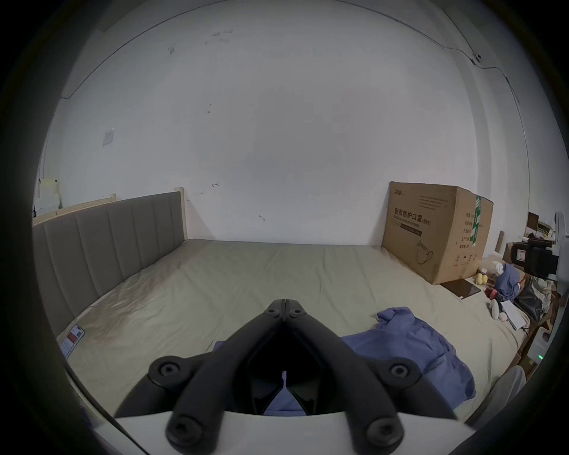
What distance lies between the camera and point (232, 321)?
438 millimetres

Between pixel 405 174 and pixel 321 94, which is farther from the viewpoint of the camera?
pixel 405 174

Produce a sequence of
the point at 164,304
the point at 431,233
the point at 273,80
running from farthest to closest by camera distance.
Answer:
the point at 273,80
the point at 431,233
the point at 164,304

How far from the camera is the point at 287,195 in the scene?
109.5 centimetres

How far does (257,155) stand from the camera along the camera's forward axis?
102.7 cm

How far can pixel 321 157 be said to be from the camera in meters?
1.031

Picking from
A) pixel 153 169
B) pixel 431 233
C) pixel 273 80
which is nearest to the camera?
pixel 431 233

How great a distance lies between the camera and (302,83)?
2.914 feet

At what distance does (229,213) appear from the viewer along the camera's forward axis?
1.123 metres

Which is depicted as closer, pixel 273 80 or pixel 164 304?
pixel 164 304

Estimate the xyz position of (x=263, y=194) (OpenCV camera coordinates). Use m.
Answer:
(-0.143, -0.223, 1.093)

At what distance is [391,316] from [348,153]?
100.0 centimetres

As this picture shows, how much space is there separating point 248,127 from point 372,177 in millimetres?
922

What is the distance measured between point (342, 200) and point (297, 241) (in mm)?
424

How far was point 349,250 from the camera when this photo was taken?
1060mm

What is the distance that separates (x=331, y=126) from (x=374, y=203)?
0.622 metres

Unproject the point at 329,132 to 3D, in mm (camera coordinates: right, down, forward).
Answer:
(303, -643, 985)

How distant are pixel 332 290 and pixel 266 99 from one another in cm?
119.9

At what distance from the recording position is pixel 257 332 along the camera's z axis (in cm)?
7.1

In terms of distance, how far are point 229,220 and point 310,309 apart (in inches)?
33.36

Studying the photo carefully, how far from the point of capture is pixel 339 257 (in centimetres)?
94.5

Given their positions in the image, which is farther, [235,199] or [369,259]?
[235,199]

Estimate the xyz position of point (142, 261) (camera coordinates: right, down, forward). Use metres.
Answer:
(-0.730, 0.172, 0.652)
